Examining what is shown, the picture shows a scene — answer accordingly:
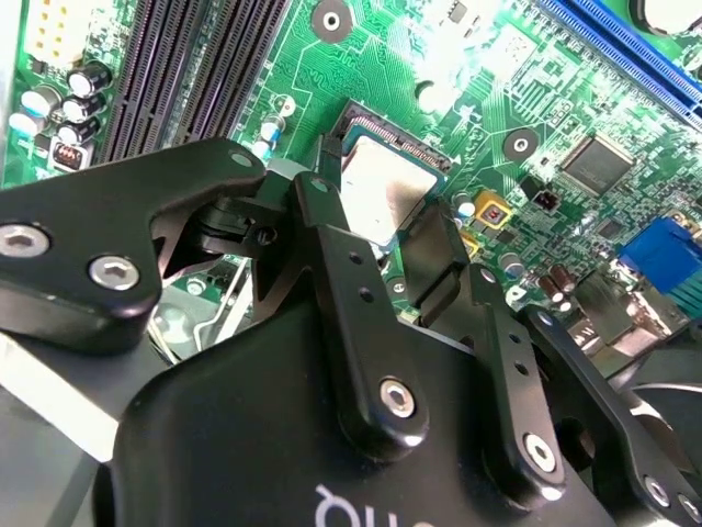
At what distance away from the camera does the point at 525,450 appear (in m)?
0.072

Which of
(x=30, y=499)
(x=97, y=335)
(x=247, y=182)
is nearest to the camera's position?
(x=97, y=335)

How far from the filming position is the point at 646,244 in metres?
0.167

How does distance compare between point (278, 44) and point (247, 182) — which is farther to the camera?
point (278, 44)

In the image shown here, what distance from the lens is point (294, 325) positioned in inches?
3.09

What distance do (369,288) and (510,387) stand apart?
0.033 meters

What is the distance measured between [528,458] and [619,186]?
0.422 feet

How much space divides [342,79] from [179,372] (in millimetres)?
107

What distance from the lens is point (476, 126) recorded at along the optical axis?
5.77 inches

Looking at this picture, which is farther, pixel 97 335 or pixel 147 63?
pixel 147 63

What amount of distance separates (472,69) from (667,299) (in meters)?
0.120

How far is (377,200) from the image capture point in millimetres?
155

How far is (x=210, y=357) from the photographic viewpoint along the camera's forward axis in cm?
6.6

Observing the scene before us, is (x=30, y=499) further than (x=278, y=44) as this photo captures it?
Yes

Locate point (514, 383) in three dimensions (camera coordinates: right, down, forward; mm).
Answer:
(33, 24, 86)

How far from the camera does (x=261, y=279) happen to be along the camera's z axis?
113 millimetres

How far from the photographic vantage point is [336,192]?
117mm

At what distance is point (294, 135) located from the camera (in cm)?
14.8

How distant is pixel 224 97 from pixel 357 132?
0.043 m

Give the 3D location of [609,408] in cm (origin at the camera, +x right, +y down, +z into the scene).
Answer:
(6.3, 3.5, 10.3)

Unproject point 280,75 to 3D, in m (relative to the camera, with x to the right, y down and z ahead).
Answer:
(-0.022, -0.059, 0.136)

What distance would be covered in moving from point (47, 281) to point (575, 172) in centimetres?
15.8

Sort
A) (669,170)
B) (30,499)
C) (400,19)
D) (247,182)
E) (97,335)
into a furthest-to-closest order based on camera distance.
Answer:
(30,499) → (669,170) → (400,19) → (247,182) → (97,335)
